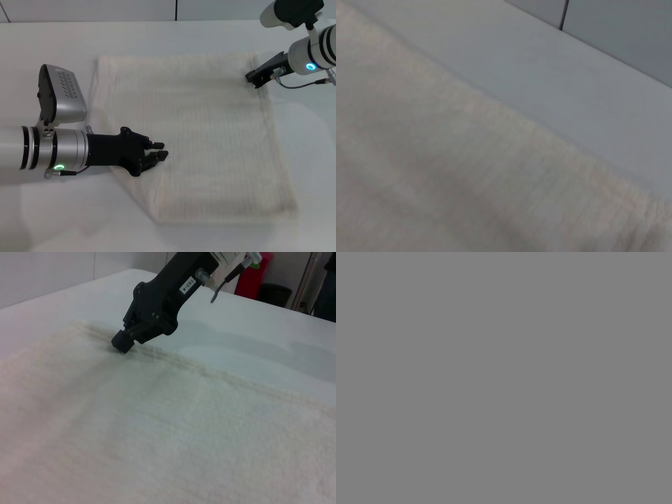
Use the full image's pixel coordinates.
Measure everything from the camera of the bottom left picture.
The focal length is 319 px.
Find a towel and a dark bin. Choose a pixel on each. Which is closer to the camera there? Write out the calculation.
Towel: pixel (157, 430), depth ≈ 27.5 cm
Dark bin: pixel (275, 293), depth ≈ 298.0 cm
Compare the depths: 27.5 < 298.0
Closer to the camera: towel
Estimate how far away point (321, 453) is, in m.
0.29
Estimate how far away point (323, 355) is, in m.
0.51
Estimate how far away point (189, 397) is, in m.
0.33
